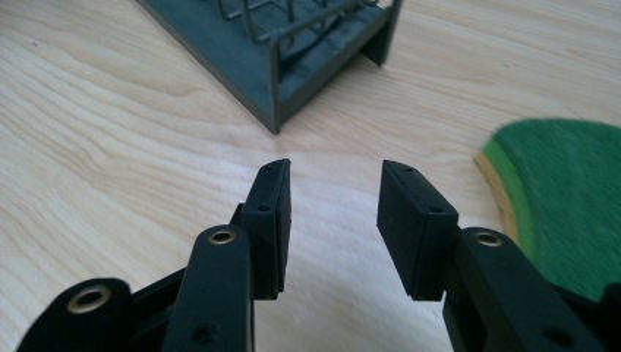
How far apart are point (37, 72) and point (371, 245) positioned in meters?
0.244

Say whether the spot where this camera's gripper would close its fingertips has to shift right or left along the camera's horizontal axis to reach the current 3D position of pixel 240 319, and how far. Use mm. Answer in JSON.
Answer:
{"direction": "left", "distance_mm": 20}

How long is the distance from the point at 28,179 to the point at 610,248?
267mm

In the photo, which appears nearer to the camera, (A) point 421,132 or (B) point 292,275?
(B) point 292,275

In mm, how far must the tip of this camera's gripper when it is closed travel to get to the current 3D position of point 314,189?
52

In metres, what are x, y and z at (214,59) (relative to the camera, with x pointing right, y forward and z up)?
(-0.059, 0.195, 0.071)

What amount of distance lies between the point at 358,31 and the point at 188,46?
117 millimetres

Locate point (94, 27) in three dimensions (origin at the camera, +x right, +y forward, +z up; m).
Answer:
(-0.164, 0.241, 0.113)

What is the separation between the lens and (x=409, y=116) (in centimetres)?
19.2

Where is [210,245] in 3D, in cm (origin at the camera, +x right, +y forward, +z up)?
(-2.1, 6.7, -1.5)

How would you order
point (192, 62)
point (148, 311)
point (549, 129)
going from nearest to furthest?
point (148, 311) < point (549, 129) < point (192, 62)

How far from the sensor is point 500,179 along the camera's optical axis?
155 mm

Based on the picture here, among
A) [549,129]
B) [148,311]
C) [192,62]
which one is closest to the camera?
[148,311]

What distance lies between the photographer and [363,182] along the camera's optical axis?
0.546 ft

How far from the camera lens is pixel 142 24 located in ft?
0.796

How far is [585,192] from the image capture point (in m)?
0.131

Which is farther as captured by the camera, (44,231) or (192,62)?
(192,62)

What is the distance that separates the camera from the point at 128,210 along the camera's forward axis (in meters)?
0.157

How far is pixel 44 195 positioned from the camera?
162 millimetres

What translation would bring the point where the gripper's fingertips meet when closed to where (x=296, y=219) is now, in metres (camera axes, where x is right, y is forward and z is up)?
(-0.015, 0.043, -0.015)

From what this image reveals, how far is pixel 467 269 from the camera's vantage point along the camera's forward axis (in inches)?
2.52

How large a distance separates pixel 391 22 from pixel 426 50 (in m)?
0.053

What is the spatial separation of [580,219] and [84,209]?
22.2cm

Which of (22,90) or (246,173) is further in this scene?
(22,90)

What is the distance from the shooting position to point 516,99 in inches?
7.95

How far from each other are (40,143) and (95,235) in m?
0.076

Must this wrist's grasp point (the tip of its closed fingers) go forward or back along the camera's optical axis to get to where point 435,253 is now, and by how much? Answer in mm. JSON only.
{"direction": "back", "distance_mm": 38}
